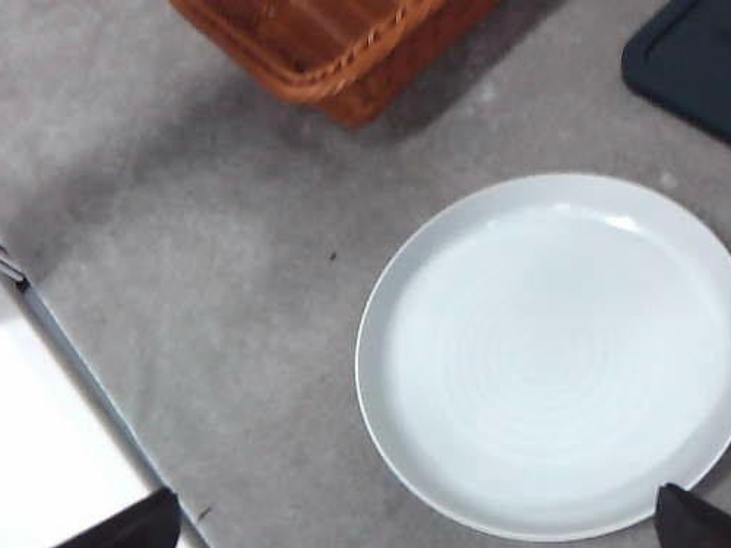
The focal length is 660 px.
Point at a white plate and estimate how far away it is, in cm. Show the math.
Location: (553, 352)
Edge pixels: (391, 470), (721, 242)
Size in pixels = sqrt((721 - 391)^2 + (470 - 242)^2) = 401 px
Real size: about 18.6 cm
Depth = focal length * real size / size in pixels = 660 * 18.6 / 401 = 30.6 cm
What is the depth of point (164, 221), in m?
0.441
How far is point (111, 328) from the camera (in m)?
0.416
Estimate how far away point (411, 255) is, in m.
0.356
